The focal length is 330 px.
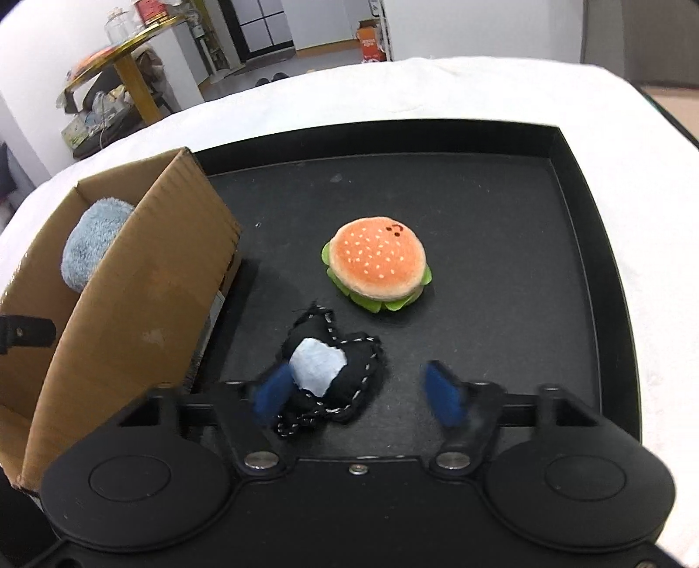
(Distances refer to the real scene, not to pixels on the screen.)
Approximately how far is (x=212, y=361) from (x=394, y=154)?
21.8 cm

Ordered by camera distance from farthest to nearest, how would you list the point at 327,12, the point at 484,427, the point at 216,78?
the point at 216,78 → the point at 327,12 → the point at 484,427

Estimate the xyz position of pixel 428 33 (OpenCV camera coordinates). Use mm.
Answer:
(299, -1078, 1042)

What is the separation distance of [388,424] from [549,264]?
134mm

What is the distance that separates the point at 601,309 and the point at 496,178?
5.07 inches

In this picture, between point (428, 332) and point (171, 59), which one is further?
point (171, 59)

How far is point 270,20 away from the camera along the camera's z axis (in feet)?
7.017

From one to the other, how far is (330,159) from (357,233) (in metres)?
0.134

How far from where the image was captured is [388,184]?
0.242 meters

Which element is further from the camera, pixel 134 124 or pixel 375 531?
pixel 134 124

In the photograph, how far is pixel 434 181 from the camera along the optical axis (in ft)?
0.768

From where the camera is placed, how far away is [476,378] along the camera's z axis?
14.8cm

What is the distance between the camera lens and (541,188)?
211mm

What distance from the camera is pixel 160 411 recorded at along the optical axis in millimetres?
73

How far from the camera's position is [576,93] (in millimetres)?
310

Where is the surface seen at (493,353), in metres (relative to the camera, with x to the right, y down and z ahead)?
(0.069, 0.033, 0.154)

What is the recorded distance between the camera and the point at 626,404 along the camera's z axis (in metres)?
0.105

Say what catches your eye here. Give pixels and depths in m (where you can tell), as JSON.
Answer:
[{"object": "burger plush", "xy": [378, 262], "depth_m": 0.168}, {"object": "box", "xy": [144, 280], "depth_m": 0.132}, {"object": "black tray", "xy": [581, 245], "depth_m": 0.175}, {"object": "white bench", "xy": [634, 144]}]
